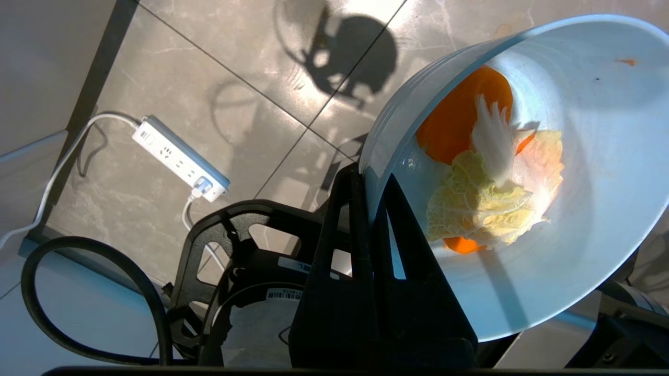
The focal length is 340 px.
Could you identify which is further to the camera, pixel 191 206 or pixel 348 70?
pixel 191 206

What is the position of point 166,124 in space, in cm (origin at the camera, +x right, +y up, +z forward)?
(-34.3, 14.0, 69.5)

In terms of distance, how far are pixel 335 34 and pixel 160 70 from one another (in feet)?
1.115

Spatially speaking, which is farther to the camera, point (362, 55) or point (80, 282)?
point (80, 282)

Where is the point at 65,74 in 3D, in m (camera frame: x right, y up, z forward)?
(-0.406, 0.179, 0.512)

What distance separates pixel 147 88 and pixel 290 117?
0.284 meters

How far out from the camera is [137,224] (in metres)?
0.819

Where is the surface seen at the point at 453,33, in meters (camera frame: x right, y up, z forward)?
(0.213, 0.284, 0.601)

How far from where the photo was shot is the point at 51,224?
83.1 centimetres

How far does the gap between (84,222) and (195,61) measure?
1.665 ft

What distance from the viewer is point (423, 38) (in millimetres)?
606

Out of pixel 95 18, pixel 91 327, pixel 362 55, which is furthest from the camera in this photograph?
pixel 91 327

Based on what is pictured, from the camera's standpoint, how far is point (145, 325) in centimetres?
83.5

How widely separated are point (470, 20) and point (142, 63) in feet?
1.984

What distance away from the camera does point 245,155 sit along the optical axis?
0.721 metres

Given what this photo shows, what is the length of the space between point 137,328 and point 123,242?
0.700ft

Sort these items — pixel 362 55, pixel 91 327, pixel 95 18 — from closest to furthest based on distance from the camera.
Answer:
pixel 95 18 → pixel 362 55 → pixel 91 327

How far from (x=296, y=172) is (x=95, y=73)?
43.0 cm

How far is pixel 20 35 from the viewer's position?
1.302ft

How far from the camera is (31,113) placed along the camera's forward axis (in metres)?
0.500

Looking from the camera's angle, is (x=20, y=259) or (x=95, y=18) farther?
(x=20, y=259)

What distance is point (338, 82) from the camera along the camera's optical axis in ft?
2.121

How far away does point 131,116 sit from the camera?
0.690 m
